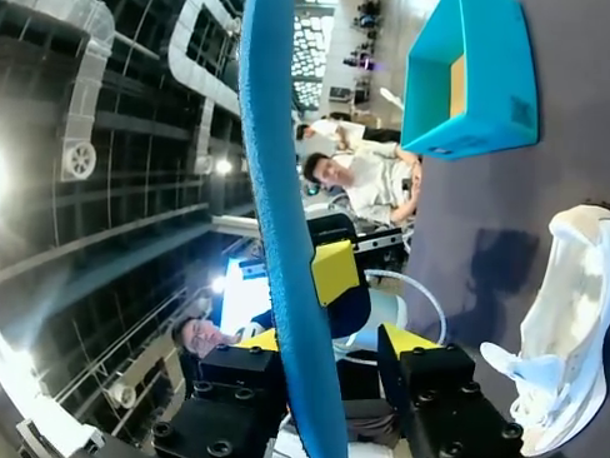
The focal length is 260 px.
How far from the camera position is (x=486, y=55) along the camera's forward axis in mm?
250

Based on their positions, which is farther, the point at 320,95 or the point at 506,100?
the point at 320,95

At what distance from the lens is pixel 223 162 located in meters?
7.416

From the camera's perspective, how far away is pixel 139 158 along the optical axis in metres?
4.643

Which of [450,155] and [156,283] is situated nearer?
[450,155]

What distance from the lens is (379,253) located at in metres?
0.209

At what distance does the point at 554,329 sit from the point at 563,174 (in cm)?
20.5

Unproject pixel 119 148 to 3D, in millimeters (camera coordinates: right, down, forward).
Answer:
(-3675, -1522, 4020)

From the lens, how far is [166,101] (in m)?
4.825

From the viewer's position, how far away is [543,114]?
9.56 inches

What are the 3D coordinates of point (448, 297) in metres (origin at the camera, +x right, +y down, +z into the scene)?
(0.338, 0.166, 0.548)

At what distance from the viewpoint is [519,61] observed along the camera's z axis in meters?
0.242

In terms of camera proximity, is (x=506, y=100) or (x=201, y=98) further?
(x=201, y=98)

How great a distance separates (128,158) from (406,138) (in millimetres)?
5510

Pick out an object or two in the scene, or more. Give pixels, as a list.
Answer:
- white shoe (571,309)

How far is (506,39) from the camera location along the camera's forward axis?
238mm

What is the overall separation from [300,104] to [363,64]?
89.52 inches

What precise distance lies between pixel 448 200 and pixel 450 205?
25mm
